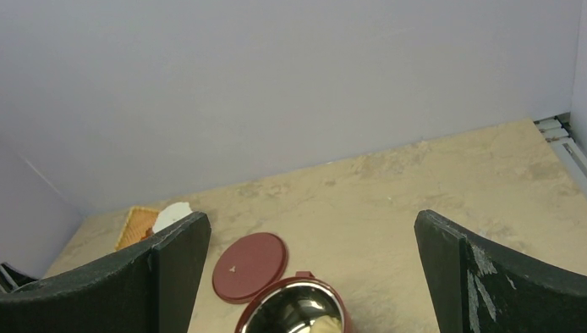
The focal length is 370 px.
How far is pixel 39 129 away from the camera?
835 millimetres

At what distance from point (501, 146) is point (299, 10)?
1.444 feet

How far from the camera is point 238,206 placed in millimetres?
866

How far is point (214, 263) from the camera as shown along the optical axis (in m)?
0.75

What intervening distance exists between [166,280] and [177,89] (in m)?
0.68

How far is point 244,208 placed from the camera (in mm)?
853

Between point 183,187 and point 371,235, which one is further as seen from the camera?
point 183,187

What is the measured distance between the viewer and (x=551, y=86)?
0.63 m

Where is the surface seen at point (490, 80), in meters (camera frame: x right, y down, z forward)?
(0.357, -0.155, 0.638)

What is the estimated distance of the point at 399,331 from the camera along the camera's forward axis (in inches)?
18.96

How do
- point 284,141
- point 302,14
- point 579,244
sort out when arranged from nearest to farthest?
point 579,244 → point 302,14 → point 284,141

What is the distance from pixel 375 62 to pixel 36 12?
2.007 ft

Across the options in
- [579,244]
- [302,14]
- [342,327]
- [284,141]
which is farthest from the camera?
[284,141]

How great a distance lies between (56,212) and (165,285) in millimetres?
1043

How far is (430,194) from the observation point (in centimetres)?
64.1

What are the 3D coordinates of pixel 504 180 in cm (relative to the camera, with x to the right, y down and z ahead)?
(35.6, 2.3, 59.4)

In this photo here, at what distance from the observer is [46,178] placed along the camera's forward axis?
3.042 feet

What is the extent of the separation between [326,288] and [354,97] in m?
0.37

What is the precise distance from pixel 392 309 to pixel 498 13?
0.49 m

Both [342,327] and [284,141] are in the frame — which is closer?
[342,327]

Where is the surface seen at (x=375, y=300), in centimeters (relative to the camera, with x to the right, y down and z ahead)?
(12.1, 19.5, 53.1)

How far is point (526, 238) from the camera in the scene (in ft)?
1.65

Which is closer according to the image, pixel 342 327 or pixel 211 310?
pixel 342 327
